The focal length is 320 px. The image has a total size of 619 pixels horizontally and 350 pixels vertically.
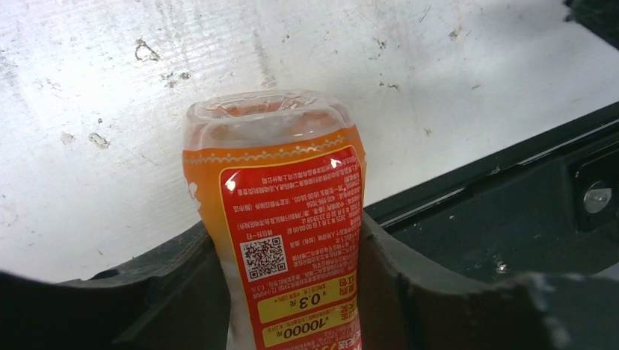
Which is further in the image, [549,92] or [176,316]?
[549,92]

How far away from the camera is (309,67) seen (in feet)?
0.692

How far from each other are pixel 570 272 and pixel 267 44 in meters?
0.344

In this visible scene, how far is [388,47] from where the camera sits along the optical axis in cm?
22.0

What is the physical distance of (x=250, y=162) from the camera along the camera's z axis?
0.102 metres

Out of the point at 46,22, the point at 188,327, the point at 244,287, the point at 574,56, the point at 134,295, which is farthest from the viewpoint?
the point at 574,56

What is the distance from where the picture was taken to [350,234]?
115mm

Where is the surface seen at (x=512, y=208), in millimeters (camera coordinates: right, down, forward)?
(173, 29, 276)

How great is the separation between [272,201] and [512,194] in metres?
0.249

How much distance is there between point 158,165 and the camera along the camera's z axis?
20.3 cm

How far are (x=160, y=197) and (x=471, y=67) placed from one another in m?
0.237

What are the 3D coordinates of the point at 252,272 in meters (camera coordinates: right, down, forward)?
(-0.019, 0.033, 0.108)

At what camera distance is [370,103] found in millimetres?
226

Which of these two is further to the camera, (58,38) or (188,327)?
(58,38)

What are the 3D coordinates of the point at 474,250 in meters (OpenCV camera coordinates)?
(0.141, 0.065, 0.276)

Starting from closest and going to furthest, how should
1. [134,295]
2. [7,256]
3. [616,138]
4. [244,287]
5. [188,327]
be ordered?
[134,295] < [188,327] < [244,287] < [7,256] < [616,138]

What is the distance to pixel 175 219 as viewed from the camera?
8.41 inches

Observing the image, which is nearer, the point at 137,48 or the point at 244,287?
the point at 244,287

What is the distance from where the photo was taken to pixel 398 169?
0.244 meters

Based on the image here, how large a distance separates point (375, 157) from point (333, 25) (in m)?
0.095

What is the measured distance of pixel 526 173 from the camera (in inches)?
10.74

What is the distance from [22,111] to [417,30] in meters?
0.248

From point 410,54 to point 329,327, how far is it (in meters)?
0.186
